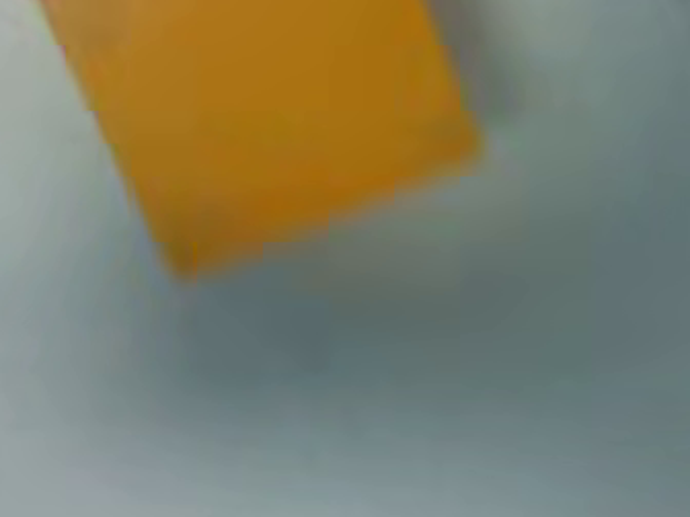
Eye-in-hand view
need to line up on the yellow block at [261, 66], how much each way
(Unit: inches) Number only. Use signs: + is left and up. [0.4, 1.0]
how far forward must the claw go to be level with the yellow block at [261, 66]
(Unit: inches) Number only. 1.0
